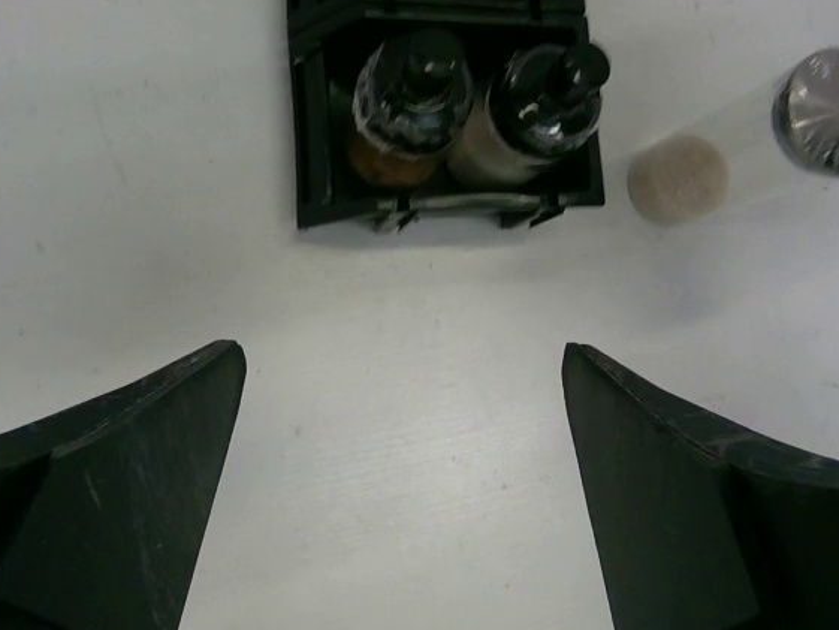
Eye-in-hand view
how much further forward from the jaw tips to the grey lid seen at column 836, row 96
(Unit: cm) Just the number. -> 18.4
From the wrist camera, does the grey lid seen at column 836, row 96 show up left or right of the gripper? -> right
